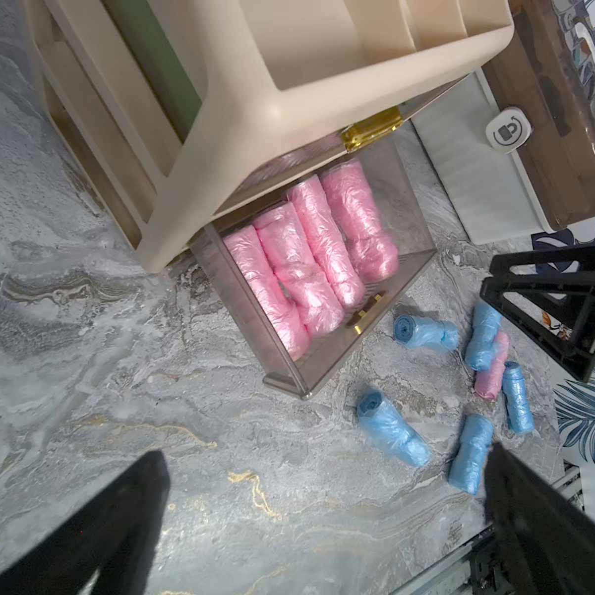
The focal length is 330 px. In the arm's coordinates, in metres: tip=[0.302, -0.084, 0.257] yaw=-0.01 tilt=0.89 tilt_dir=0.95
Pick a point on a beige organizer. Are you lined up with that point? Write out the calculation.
Beige organizer: pixel (215, 65)
Spot straight below the gripper: (167, 397)
Error right in the picture ≈ -0.039 m (measured parallel to the ground, though from here the point appears right of the landing spot)
Error up in the picture ≈ 0.105 m
Picture right, in the arm's axes = (cos(yaw), sin(yaw)) = (cos(-0.01), sin(-0.01)) = (1.000, -0.010)
Picture up, in the arm's axes = (-sin(yaw), cos(yaw)) = (0.010, 1.000)
Move = error right × picture right + error up × picture up = -0.039 × (1.000, -0.010) + 0.105 × (0.010, 1.000) = (-0.038, 0.105) m
Target = tip + move = (0.302, -0.084) + (-0.038, 0.105) = (0.264, 0.021) m
Distance to move = √((-0.038)² + 0.105²) = 0.112 m
Lined up (within 0.02 m)? 0.112 ≥ 0.02, so no
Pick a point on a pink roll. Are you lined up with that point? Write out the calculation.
Pink roll: pixel (242, 242)
Spot straight below the gripper: (167, 397)
Error right in the picture ≈ 0.021 m
Error up in the picture ≈ 0.106 m
Picture right, in the arm's axes = (cos(yaw), sin(yaw)) = (cos(-0.01), sin(-0.01)) = (1.000, -0.010)
Picture up, in the arm's axes = (-sin(yaw), cos(yaw)) = (0.010, 1.000)
Move = error right × picture right + error up × picture up = 0.021 × (1.000, -0.010) + 0.106 × (0.010, 1.000) = (0.022, 0.106) m
Target = tip + move = (0.302, -0.084) + (0.022, 0.106) = (0.324, 0.022) m
Distance to move = √(0.022² + 0.106²) = 0.108 m
Lined up (within 0.02 m)? 0.108 ≥ 0.02, so no
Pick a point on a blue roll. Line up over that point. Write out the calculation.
Blue roll: pixel (384, 424)
Spot straight below the gripper: (167, 397)
Error right in the picture ≈ 0.225 m
Error up in the picture ≈ -0.040 m
Picture right, in the arm's axes = (cos(yaw), sin(yaw)) = (cos(-0.01), sin(-0.01)) = (1.000, -0.010)
Picture up, in the arm's axes = (-sin(yaw), cos(yaw)) = (0.010, 1.000)
Move = error right × picture right + error up × picture up = 0.225 × (1.000, -0.010) + (-0.040) × (0.010, 1.000) = (0.225, -0.042) m
Target = tip + move = (0.302, -0.084) + (0.225, -0.042) = (0.527, -0.126) m
Distance to move = √(0.225² + (-0.042)²) = 0.229 m
Lined up already (within 0.02 m)? 0.229 ≥ 0.02, so no
